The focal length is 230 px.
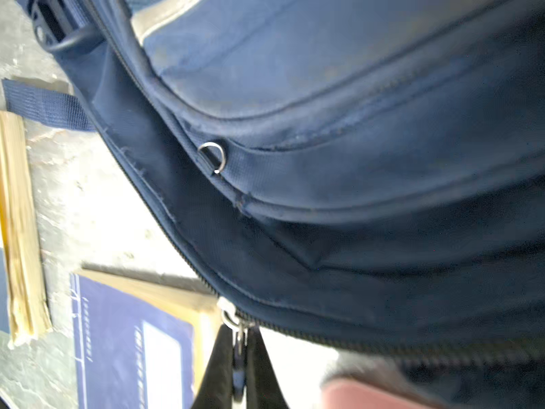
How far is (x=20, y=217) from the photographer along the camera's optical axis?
17.0 centimetres

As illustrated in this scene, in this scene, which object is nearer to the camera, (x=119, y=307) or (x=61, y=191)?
(x=119, y=307)

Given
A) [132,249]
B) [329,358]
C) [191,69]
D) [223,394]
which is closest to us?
[223,394]

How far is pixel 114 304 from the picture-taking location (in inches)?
5.72

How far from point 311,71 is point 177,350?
149mm

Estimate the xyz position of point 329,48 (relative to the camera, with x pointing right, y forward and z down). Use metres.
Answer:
(0.016, 0.072, -0.044)

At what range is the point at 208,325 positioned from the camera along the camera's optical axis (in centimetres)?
12.7

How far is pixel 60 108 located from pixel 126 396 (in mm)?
204

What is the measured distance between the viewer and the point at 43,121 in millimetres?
161

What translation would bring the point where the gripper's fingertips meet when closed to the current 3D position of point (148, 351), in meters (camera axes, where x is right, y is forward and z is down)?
(-0.066, 0.044, 0.038)

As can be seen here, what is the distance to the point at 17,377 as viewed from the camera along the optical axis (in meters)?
0.208

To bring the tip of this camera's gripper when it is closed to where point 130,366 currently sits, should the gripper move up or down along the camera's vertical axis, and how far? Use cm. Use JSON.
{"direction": "down", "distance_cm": 5.4}

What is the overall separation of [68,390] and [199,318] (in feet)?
0.623

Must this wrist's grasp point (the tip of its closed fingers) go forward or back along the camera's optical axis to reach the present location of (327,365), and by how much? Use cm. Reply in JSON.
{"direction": "forward", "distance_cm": 3.8}

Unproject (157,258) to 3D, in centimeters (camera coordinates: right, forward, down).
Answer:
(-8.2, 15.1, 3.6)

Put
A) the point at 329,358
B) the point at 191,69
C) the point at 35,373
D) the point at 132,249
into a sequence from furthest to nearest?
the point at 35,373, the point at 132,249, the point at 329,358, the point at 191,69

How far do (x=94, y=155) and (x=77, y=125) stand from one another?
2.4cm

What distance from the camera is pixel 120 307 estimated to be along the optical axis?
0.470 feet

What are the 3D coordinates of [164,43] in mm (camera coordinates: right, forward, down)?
(-40, 79, -55)

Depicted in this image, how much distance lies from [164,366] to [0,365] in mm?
261

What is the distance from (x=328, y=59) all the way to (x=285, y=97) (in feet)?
0.052

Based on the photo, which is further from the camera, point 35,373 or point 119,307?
point 35,373

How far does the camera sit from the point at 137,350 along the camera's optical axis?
14.1 centimetres

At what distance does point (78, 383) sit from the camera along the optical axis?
0.562 ft

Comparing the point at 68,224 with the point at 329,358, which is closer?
the point at 329,358

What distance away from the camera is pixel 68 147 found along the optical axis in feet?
0.529

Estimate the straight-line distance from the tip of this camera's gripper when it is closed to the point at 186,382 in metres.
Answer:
0.070
